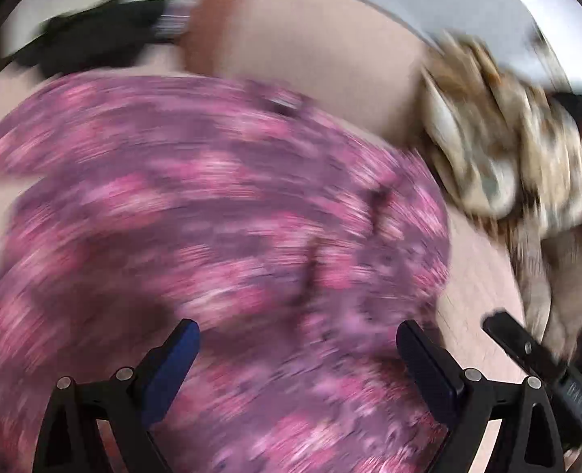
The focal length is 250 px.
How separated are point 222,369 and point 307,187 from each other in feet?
0.62

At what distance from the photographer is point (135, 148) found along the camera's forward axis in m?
0.19

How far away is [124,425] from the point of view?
1.60 inches

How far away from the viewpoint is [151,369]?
0.07m

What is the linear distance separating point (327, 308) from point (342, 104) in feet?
1.10

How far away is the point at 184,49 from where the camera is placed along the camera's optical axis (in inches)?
11.25

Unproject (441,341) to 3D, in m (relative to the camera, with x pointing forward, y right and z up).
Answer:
(0.235, 0.176, -0.121)

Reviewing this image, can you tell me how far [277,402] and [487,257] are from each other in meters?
0.47

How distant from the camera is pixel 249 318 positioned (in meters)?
0.17

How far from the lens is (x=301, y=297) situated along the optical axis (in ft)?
0.63

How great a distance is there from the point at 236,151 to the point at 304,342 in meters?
0.19

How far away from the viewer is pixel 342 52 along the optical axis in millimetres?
308

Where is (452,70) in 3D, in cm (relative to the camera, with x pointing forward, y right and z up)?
(30.0, 28.0, 29.9)

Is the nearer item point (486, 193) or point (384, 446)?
point (384, 446)

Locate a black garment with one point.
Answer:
(97, 38)

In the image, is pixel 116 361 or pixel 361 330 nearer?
pixel 116 361

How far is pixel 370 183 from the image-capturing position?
28.9 centimetres

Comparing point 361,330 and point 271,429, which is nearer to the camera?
point 271,429

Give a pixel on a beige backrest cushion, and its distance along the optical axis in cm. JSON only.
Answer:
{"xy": [304, 63], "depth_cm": 32.0}
